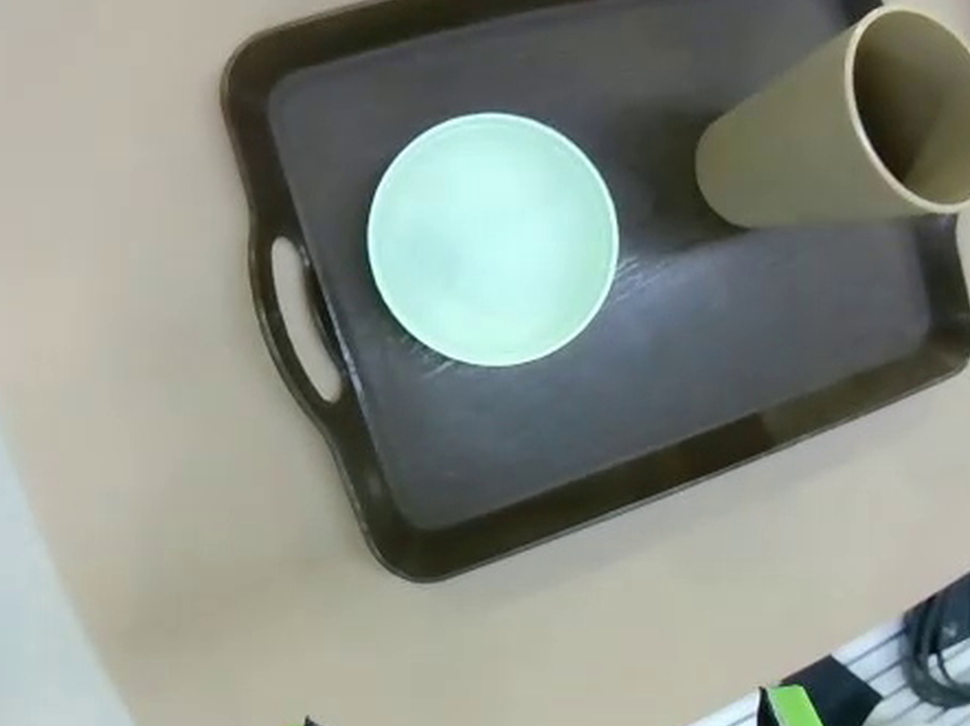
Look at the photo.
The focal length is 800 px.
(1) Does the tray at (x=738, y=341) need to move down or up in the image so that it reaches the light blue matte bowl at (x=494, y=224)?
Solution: up
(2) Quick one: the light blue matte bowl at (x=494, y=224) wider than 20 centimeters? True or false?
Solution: false
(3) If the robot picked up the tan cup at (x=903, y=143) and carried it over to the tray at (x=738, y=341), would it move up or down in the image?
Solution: down
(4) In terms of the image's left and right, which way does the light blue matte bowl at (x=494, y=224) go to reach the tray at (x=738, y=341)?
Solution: right
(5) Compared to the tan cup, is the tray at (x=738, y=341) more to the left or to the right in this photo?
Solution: left
